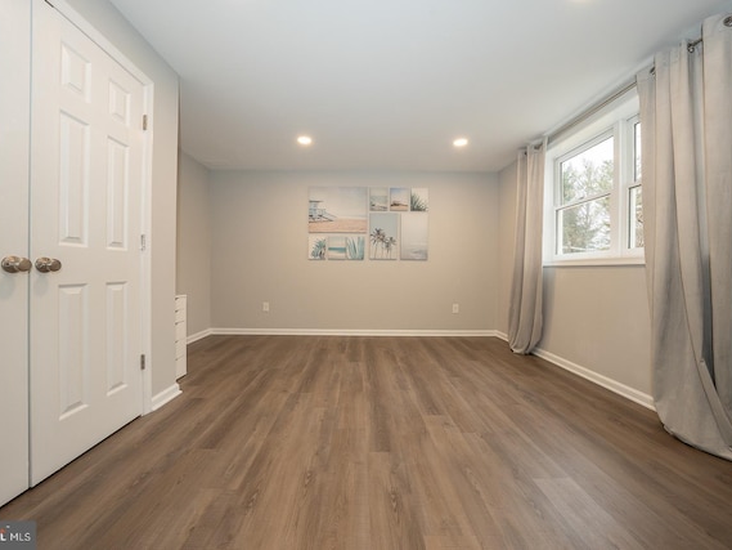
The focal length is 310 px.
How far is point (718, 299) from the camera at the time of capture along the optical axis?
1.72 meters

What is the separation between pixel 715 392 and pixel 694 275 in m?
0.63

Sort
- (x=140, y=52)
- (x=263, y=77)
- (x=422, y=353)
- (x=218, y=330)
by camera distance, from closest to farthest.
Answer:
(x=140, y=52) < (x=263, y=77) < (x=422, y=353) < (x=218, y=330)

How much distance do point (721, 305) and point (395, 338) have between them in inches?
129

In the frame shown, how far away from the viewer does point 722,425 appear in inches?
65.6

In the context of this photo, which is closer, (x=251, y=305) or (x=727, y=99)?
(x=727, y=99)

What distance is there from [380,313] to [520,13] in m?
3.61

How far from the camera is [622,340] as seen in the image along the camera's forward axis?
252 cm

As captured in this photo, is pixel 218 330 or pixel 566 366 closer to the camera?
pixel 566 366

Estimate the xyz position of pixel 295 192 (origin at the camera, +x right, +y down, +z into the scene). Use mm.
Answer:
(-1059, -1221, 4625)

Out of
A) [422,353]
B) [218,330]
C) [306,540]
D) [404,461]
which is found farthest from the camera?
[218,330]

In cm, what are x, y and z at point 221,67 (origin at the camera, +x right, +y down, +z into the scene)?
(-106, -151, 227)

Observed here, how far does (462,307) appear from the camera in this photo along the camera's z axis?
187 inches

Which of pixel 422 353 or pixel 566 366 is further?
pixel 422 353

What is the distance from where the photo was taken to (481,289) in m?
4.75

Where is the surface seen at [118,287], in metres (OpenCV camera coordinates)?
(-1.43, 0.08, 1.77)

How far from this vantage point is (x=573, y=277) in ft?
10.2

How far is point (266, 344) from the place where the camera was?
405cm

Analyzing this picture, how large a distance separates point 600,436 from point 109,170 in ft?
10.4

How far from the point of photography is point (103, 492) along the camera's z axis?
1275 millimetres

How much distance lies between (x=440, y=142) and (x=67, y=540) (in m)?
3.98

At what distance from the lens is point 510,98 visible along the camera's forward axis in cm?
270

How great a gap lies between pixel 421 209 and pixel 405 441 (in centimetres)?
354
